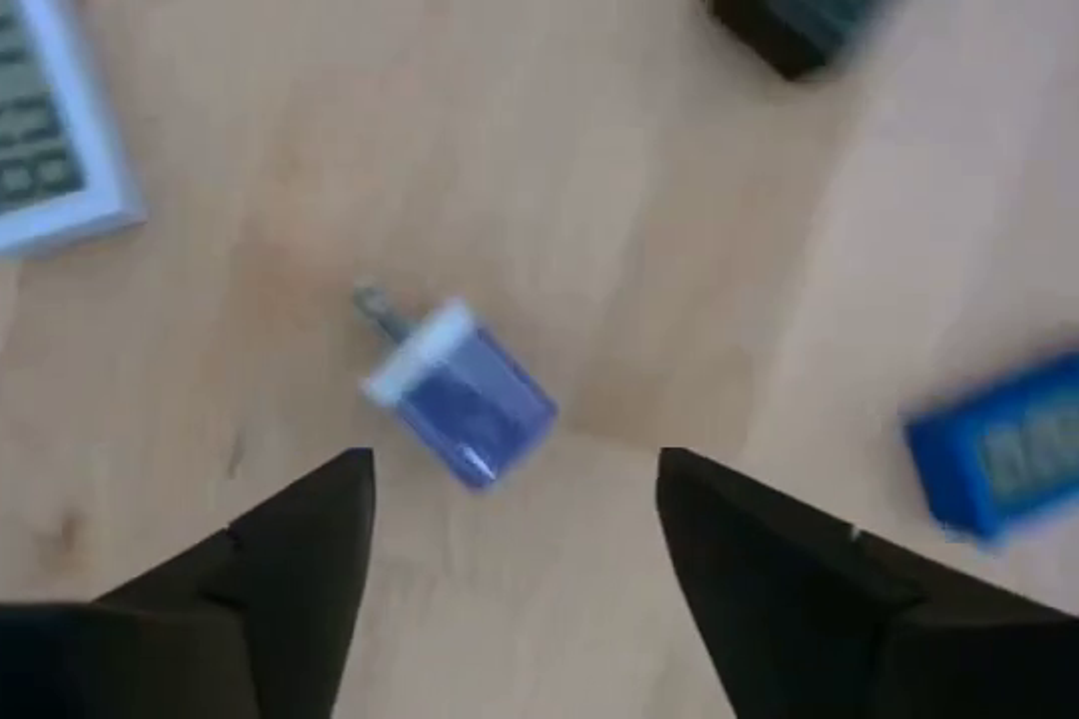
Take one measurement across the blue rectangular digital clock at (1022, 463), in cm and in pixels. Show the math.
Actual span ~ 3.3 cm
Edges: (990, 387), (1042, 509)
Apparent span = sqrt((1042 - 990)**2 + (509 - 387)**2) = 133 px
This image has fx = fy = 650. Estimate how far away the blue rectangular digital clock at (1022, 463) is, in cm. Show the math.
Depth = focal length * actual span / apparent span = 650 * 3.3 / 133 = 16.1 cm
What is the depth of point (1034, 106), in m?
0.170
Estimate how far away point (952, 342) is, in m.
0.175
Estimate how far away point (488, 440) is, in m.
0.137
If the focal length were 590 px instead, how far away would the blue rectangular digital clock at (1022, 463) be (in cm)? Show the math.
Depth = focal length * actual span / apparent span = 590 * 3.3 / 133 = 14.6 cm
